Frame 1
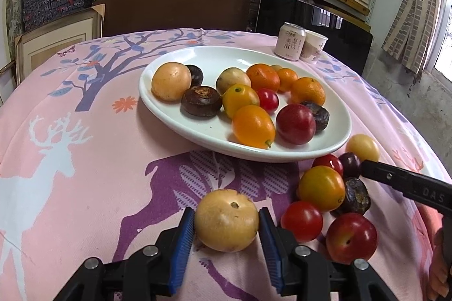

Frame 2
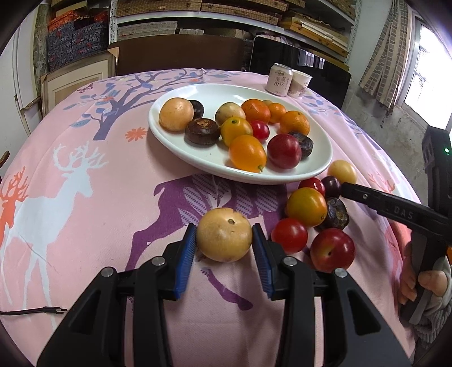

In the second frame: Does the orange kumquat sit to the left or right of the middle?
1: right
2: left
1
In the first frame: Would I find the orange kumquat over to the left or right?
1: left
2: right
2
